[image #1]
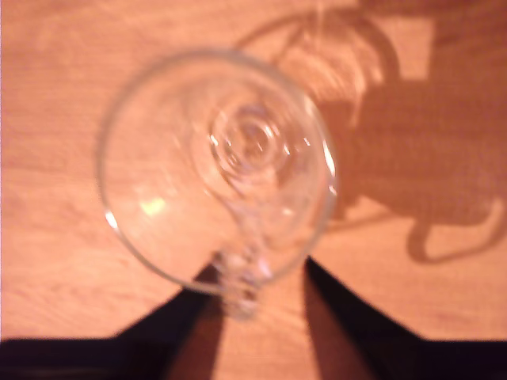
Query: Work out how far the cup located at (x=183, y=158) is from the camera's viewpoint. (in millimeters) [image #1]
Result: About 209 mm.
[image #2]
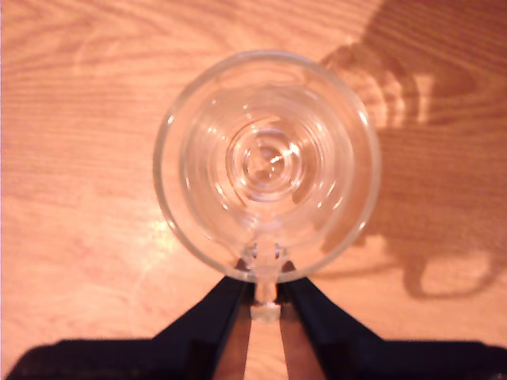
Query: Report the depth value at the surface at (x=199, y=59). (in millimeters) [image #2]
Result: About 210 mm.
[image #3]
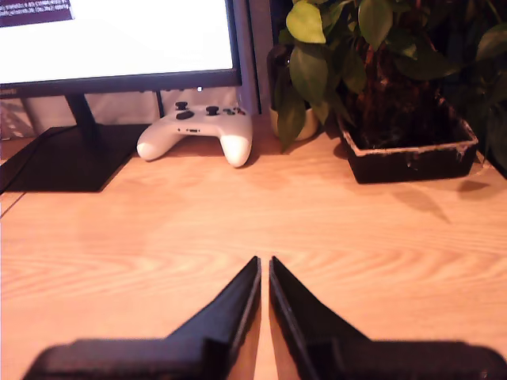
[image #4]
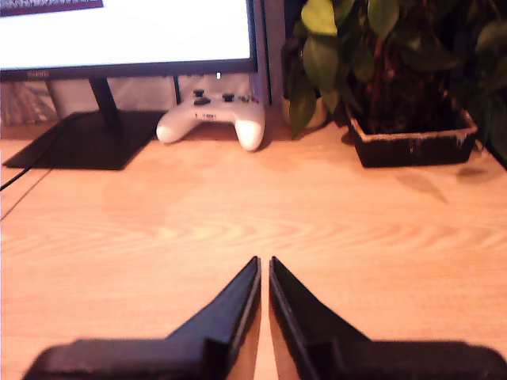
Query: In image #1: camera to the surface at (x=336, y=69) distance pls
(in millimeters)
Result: About 192 mm.
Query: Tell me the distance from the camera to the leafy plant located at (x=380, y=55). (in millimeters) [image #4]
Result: About 421 mm.
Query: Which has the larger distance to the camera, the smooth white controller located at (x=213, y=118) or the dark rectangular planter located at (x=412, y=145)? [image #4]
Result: The smooth white controller.
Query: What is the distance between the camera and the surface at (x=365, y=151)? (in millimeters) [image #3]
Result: About 367 mm.
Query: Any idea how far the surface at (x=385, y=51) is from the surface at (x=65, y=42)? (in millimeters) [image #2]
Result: About 186 mm.
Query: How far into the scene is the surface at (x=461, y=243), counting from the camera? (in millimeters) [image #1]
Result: About 207 mm.
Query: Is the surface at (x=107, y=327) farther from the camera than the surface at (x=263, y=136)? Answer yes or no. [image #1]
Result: Yes.
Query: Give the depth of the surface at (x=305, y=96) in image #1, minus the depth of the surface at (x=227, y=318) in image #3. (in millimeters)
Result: 109 mm.
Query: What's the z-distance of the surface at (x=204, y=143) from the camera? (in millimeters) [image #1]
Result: About 204 mm.
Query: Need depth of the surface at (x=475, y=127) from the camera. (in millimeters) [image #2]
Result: About 203 mm.
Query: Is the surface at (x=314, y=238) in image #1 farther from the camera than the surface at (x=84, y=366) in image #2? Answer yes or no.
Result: Yes.
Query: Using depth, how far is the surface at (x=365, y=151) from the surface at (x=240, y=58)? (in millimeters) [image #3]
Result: About 161 mm.
